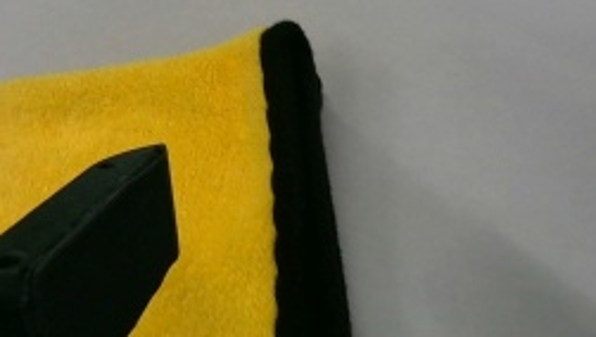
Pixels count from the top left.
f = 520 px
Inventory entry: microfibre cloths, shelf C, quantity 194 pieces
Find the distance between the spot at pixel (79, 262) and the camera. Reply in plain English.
The picture puts the spot at pixel (79, 262) at a depth of 2.8 inches.
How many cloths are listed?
The inventory lists 194 pieces.
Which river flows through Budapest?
The Danube flows through Budapest.
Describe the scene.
A fuzzy yellow cloth with a thick black border lies on a plain pale grey surface. A dark gripper finger reaches in from the lower left, over the cloth.
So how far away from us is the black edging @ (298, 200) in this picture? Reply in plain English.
The distance between the lens and the black edging @ (298, 200) is 6.0 inches.
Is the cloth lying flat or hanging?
Lying flat
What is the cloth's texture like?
The cloth has a soft, fuzzy, plush-looking surface.
